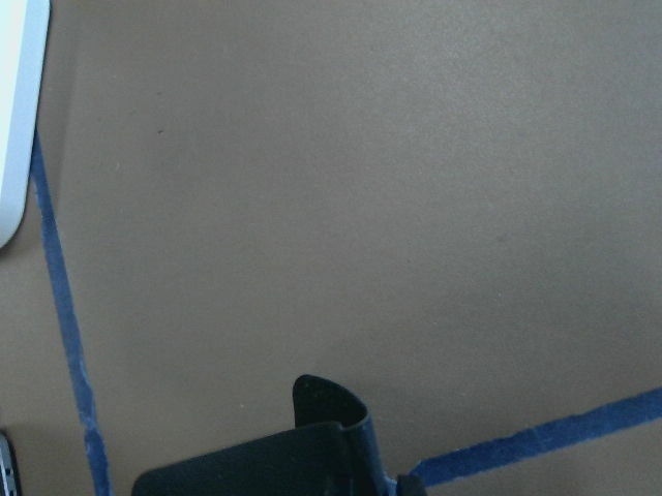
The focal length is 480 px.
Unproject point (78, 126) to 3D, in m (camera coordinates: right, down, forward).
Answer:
(-0.138, -0.065, 0.259)

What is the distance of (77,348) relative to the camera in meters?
0.236

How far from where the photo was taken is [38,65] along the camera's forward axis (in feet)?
0.873

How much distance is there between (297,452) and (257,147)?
0.494 feet

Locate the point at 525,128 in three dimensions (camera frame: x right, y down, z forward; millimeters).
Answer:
(81, -49, 200)

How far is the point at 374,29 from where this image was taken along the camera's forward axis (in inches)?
8.89

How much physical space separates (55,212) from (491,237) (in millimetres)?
220

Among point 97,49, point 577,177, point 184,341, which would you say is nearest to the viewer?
point 577,177

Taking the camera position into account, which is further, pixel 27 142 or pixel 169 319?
pixel 27 142

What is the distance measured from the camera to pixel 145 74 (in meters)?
0.254

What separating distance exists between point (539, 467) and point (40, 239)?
0.257 m

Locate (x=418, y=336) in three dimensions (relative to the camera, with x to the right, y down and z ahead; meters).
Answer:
(0.035, 0.037, 0.196)

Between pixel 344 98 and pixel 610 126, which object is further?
pixel 344 98

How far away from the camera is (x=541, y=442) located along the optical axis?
17.8 cm

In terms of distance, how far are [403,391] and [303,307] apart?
5.5 cm

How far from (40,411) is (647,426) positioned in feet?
0.872

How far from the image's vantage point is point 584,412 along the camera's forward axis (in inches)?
6.96

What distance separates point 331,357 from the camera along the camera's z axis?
0.666ft

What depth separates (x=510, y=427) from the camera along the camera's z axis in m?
0.182

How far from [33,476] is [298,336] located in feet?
0.495

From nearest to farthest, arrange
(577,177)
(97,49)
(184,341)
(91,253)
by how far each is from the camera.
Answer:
1. (577,177)
2. (184,341)
3. (91,253)
4. (97,49)

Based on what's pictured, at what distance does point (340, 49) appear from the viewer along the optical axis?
0.228m

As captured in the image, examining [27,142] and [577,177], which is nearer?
[577,177]
